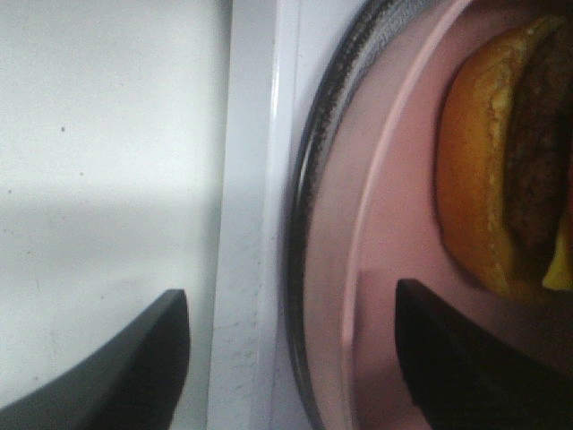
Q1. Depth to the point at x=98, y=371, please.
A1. I'd say 7.4 cm.

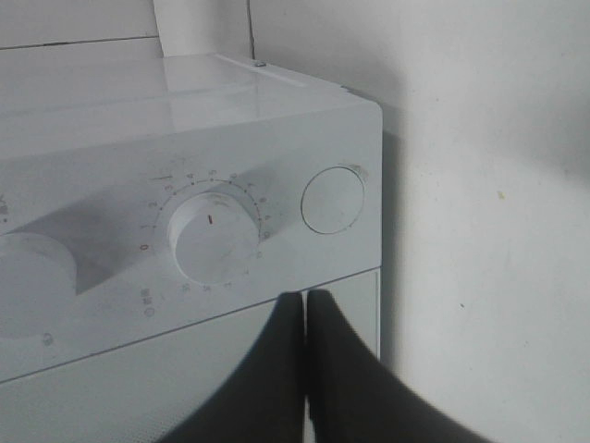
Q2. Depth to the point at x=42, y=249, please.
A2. I'd say 17.3 cm.

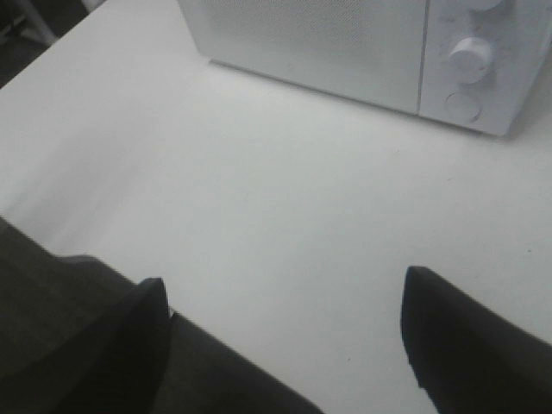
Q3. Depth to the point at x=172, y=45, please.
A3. I'd say 72.7 cm.

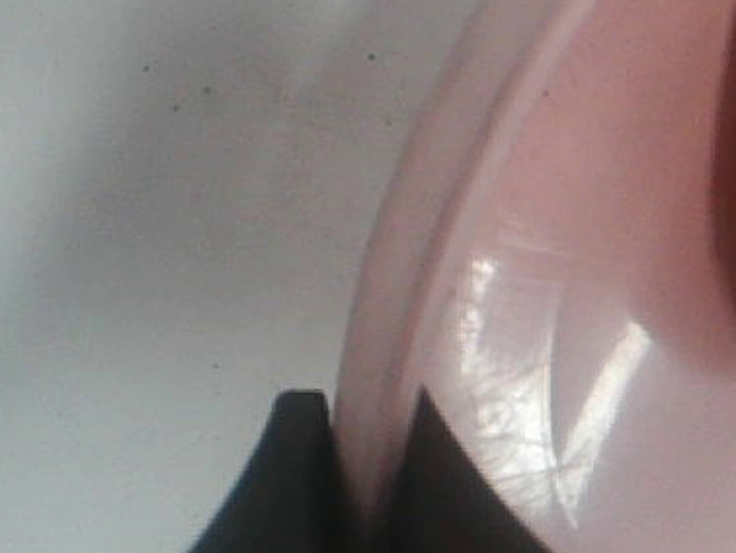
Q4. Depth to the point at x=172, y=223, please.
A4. I'd say 17.4 cm.

